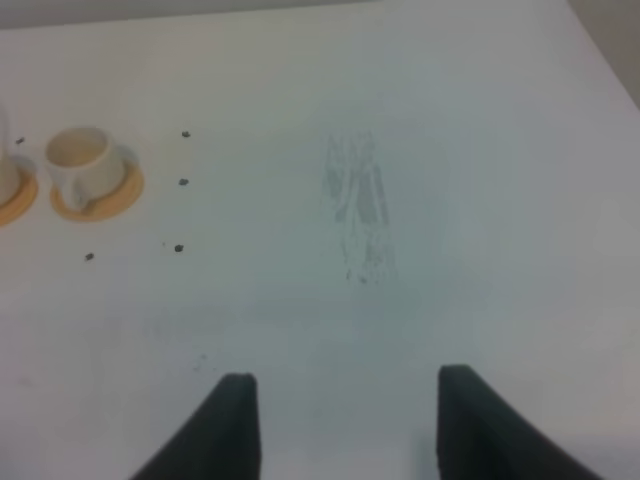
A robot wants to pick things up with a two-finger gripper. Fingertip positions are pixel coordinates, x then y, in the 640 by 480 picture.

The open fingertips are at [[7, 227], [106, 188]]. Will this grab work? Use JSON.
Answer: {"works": false, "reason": "finger_hits_object"}

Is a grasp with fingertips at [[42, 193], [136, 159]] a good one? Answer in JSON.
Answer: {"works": true}

